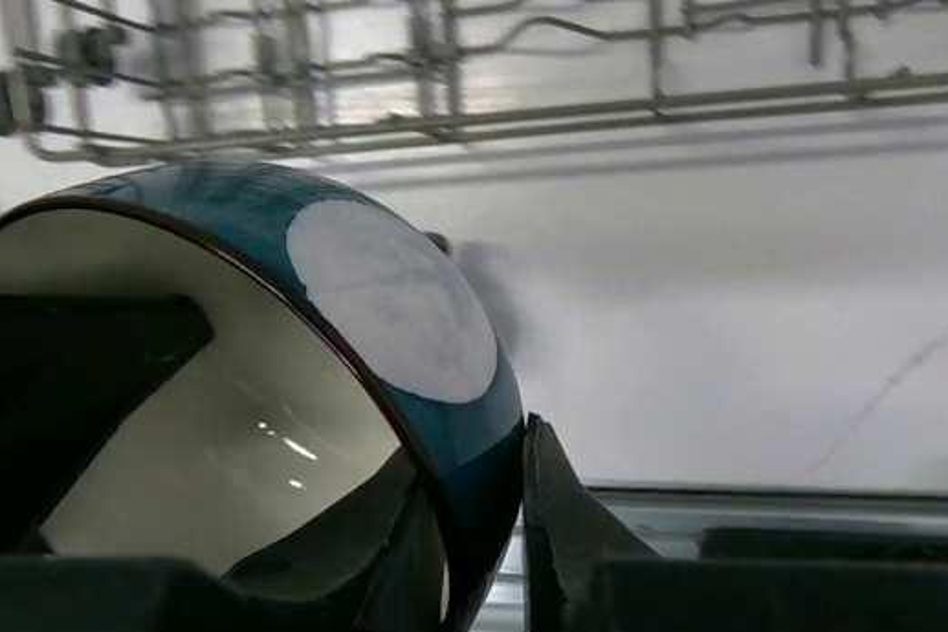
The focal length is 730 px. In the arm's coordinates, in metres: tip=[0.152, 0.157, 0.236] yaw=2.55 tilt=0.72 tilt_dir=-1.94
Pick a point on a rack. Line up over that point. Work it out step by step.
Rack: pixel (213, 35)
Where the gripper would land: (591, 307)
Gap right in the picture ≈ -0.198 m
Gap up in the picture ≈ 0.138 m
Picture right, in the arm's axes = (cos(yaw), sin(yaw)) = (cos(2.55), sin(2.55)) = (-0.830, 0.558)
Picture up, in the arm's axes = (-sin(yaw), cos(yaw)) = (-0.558, -0.830)
Move = gap right * picture right + gap up * picture up = -0.198 * (-0.830, 0.558) + 0.138 * (-0.558, -0.830) = (0.087, -0.225) m
Target = tip + move = (0.152, 0.157) + (0.087, -0.225) = (0.239, -0.068) m
Length of the move = sqrt(0.087^2 + (-0.225)^2) = 0.241 m
Already lined up (within 0.02 m)? 0.241 >= 0.02, so no
